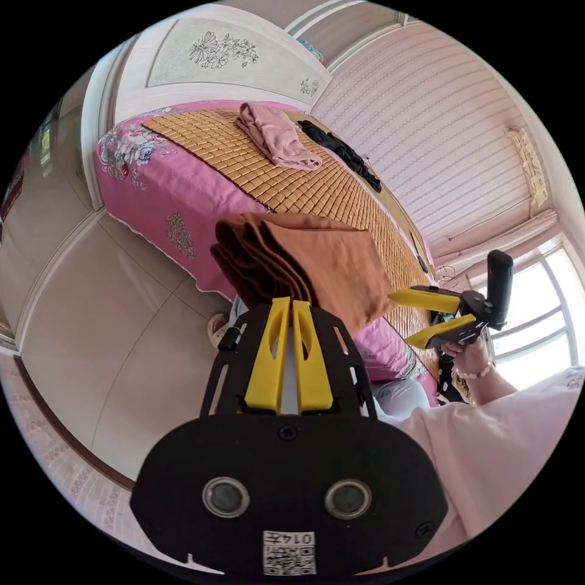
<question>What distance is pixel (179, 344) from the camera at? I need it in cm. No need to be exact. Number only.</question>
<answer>61</answer>
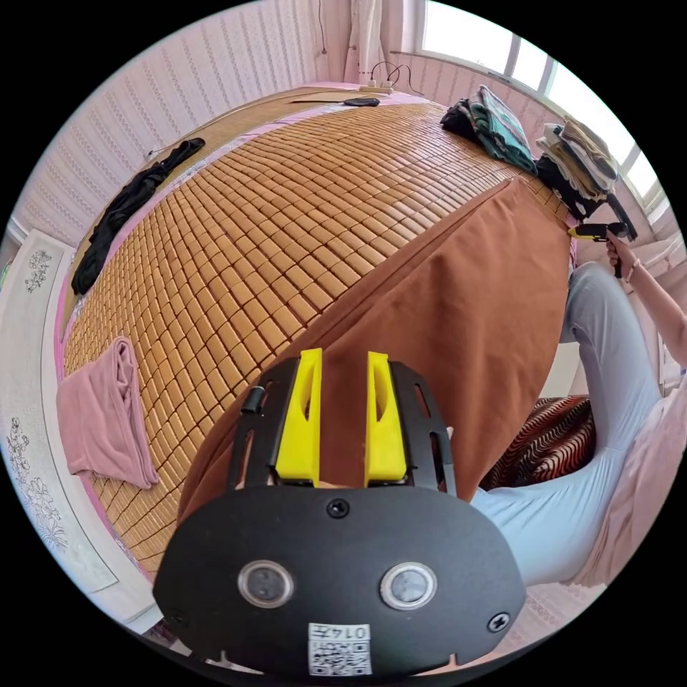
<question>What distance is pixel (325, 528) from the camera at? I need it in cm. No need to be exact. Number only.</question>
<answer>4</answer>
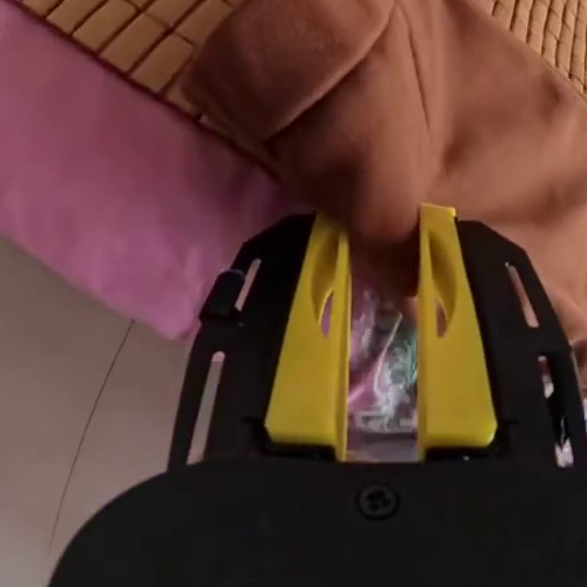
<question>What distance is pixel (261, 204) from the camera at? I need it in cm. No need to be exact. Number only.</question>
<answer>22</answer>
